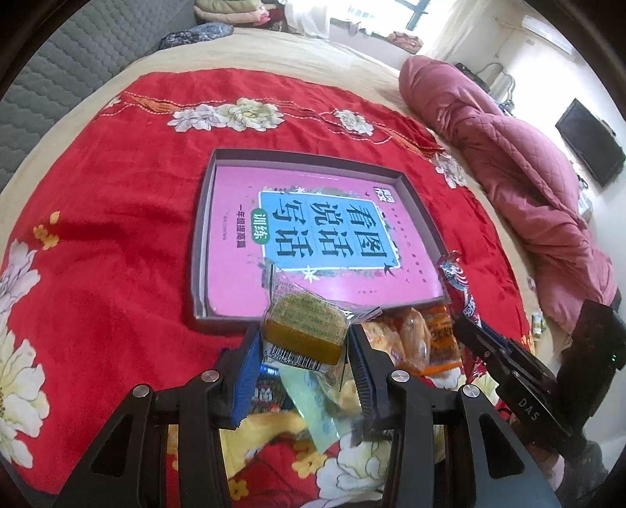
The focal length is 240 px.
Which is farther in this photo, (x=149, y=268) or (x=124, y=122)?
(x=124, y=122)

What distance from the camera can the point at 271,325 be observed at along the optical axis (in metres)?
0.108

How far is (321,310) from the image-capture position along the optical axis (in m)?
0.115

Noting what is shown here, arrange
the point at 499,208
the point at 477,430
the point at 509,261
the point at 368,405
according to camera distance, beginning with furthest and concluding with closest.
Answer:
the point at 499,208, the point at 509,261, the point at 368,405, the point at 477,430

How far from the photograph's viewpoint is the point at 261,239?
254 millimetres

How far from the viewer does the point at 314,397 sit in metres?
0.171

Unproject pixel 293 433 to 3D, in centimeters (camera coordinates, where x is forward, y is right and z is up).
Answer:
(13.6, -1.0, -11.2)

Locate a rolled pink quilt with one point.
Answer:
(508, 156)

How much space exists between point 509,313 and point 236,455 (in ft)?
1.517

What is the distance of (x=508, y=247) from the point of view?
1.473 ft

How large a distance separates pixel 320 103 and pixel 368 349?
0.537 metres

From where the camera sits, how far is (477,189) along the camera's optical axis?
0.548m

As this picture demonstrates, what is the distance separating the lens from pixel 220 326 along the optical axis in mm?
181

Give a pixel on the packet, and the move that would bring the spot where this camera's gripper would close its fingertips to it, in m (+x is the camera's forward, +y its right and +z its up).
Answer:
(457, 281), offset (0.041, 0.123, 0.024)

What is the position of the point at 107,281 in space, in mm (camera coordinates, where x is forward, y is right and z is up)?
(178, -199, -13)

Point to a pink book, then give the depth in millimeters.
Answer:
(234, 235), 247 millimeters

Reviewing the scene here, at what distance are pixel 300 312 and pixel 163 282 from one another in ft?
0.524

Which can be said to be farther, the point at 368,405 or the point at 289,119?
the point at 289,119

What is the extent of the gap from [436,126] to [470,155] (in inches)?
5.92

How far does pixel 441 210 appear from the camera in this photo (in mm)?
387

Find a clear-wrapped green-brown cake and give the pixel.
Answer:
(303, 326)

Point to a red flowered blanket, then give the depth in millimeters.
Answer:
(117, 235), 200 millimeters

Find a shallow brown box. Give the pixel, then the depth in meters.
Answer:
(203, 218), 0.229 meters
